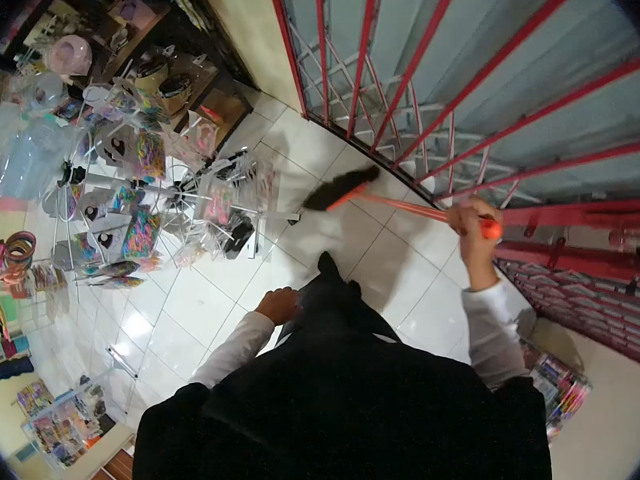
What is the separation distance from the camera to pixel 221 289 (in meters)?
1.269

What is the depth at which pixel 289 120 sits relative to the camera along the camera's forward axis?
1.219 meters

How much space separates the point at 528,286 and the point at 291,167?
152.8 centimetres

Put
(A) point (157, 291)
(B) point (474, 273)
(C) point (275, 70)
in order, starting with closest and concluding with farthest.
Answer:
(B) point (474, 273), (C) point (275, 70), (A) point (157, 291)

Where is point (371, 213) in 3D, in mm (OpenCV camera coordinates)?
(253, -130, 1196)

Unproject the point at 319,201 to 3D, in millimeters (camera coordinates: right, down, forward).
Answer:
(-1, -188, 1202)

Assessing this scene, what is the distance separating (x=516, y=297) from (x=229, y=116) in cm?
200.1

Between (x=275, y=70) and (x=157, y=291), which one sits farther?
(x=157, y=291)

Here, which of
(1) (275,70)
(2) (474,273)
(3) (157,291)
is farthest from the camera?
(3) (157,291)

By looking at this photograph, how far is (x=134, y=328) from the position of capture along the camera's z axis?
1.336m

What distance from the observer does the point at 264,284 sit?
125.3 centimetres

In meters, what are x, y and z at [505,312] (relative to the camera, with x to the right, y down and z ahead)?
(0.266, 0.103, 0.273)

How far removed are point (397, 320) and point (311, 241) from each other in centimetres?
60.1

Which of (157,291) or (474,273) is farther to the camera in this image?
(157,291)

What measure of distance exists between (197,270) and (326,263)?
0.713 meters

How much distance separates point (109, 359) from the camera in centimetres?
129.3

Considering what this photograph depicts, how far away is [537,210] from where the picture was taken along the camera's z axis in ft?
1.862

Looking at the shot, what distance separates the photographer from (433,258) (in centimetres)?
121.3

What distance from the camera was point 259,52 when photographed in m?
0.777

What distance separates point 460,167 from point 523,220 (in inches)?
15.50

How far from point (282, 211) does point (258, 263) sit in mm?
293

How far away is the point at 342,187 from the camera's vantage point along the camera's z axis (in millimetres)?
1198
